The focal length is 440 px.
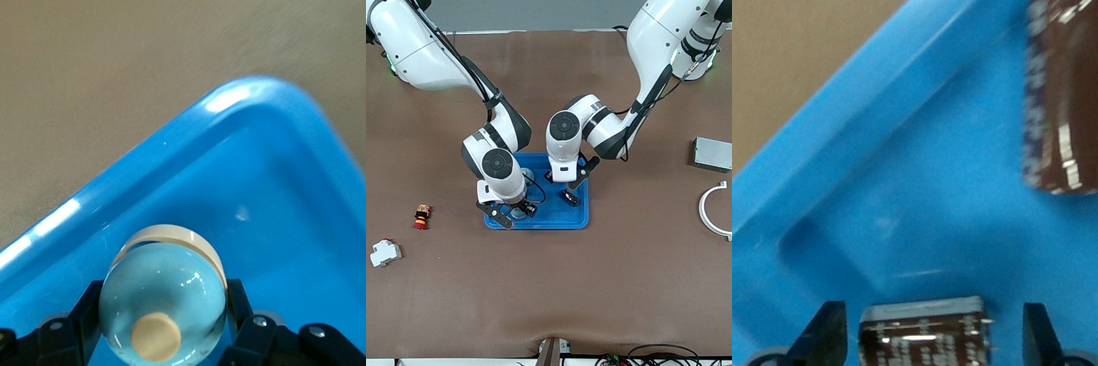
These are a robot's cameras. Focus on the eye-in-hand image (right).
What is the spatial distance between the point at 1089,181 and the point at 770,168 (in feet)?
0.324

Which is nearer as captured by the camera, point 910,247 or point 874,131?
point 874,131

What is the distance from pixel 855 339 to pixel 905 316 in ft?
0.103

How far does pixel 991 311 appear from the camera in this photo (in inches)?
6.86

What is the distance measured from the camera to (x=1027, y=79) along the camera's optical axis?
13.8cm

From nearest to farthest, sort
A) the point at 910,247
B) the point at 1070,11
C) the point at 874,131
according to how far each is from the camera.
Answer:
the point at 1070,11
the point at 874,131
the point at 910,247

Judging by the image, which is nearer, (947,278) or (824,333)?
(824,333)

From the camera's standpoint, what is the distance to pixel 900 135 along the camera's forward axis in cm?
16.2

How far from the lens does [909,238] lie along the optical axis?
0.172 m

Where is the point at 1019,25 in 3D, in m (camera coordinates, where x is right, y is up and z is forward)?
(0.036, 0.055, 0.146)

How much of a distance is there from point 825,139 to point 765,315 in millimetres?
79

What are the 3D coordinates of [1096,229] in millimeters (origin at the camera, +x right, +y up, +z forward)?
(69, -18, 159)

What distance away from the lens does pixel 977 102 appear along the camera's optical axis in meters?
0.155

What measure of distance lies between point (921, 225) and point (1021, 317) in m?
0.055

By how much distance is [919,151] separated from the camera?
0.533 ft

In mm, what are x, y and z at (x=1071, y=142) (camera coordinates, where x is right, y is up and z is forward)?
(48, 12, 128)

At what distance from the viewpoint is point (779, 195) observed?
145 mm

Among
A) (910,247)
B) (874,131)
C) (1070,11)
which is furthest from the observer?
(910,247)

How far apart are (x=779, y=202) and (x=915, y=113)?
0.056 meters

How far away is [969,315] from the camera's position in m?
0.154

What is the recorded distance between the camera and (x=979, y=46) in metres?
0.148

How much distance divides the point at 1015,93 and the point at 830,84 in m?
0.065
